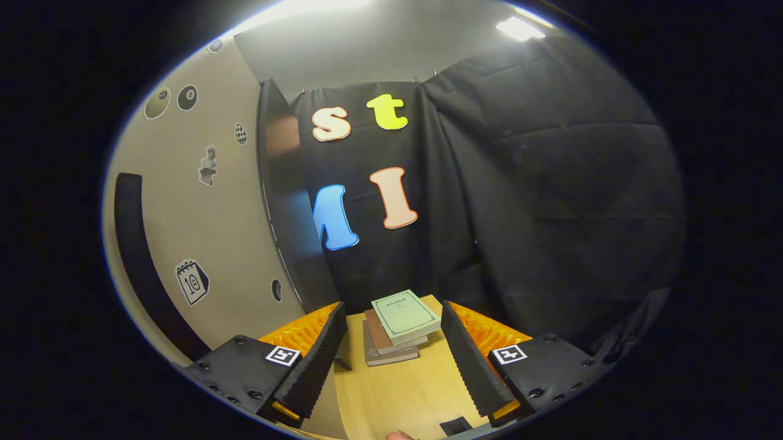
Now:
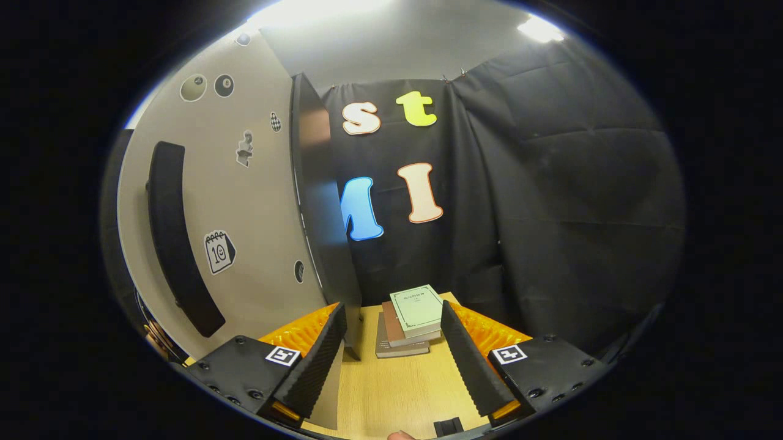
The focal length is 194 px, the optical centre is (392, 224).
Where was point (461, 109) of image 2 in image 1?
[432, 110]
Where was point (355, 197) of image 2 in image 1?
[327, 205]
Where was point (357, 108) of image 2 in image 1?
[327, 113]
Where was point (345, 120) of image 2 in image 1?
[315, 126]
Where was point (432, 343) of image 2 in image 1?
[421, 347]
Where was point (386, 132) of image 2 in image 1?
[357, 137]
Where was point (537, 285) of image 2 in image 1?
[519, 282]
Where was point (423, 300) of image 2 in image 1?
[405, 305]
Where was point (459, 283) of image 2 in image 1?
[439, 286]
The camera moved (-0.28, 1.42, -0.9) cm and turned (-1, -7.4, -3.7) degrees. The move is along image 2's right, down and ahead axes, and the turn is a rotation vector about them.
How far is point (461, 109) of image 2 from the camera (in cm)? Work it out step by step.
Same point in image 1: (432, 110)
Lens distortion: too large to triangulate
Estimated depth ≈ 74.7 cm
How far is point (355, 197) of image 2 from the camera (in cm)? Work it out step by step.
Same point in image 1: (327, 205)
Lens distortion: small
With the camera's turn undone = (327, 205) rotated by (1, 7.4, 3.7) degrees = (355, 199)
Shift in y = 199 − 197 = 2 px, too small to triangulate
Estimated depth ≈ 78.0 cm
